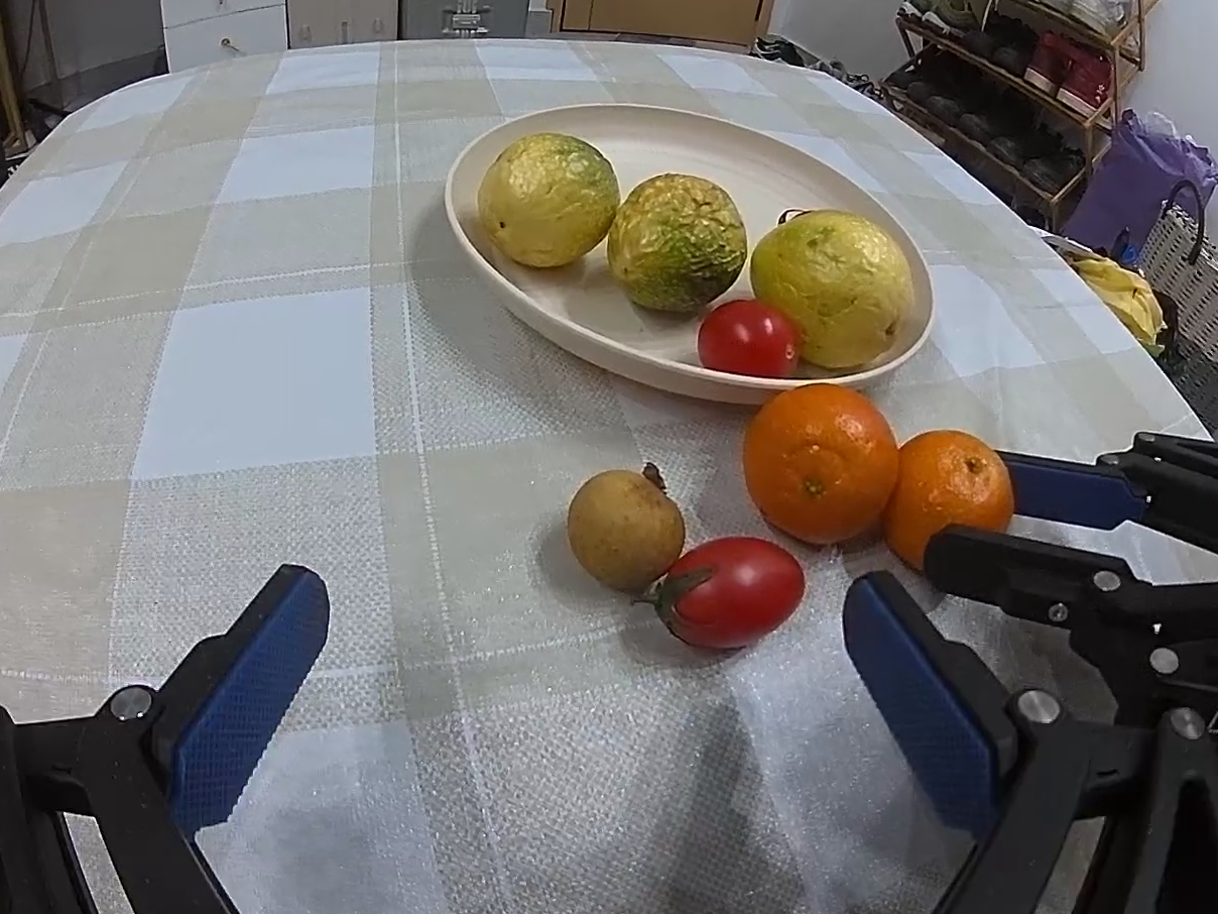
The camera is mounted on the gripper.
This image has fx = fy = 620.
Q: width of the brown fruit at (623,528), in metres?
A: about 0.030 m
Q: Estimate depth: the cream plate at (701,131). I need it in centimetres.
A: about 35.9 cm
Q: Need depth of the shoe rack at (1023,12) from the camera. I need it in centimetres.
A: about 125.9 cm
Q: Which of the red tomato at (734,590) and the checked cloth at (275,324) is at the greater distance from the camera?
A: the checked cloth
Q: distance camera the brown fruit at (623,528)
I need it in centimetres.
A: about 16.1 cm
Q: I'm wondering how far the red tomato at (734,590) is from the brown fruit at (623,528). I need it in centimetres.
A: about 3.4 cm
